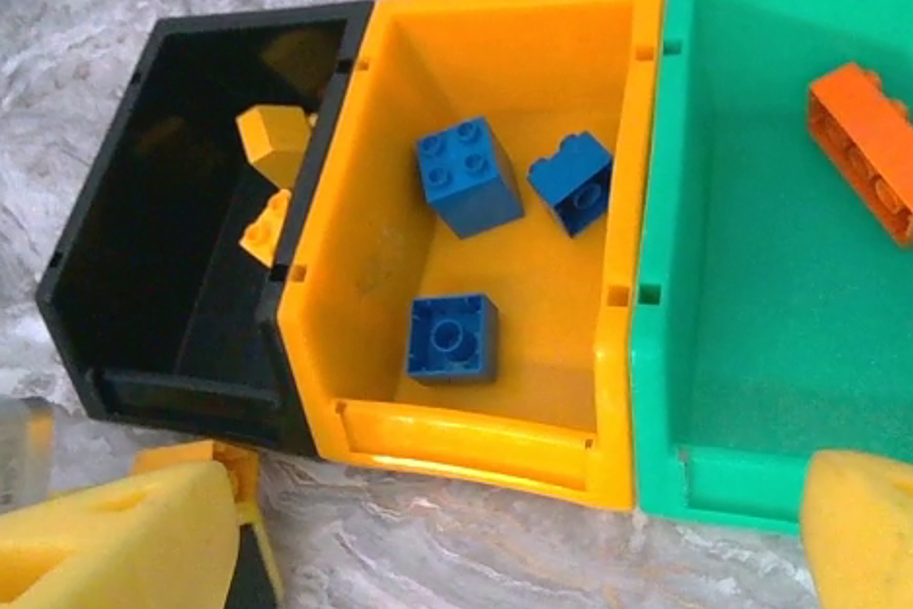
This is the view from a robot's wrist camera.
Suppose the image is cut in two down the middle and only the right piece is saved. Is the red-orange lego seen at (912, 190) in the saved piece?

yes

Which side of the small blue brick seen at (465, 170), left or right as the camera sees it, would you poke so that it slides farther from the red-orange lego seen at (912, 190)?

right

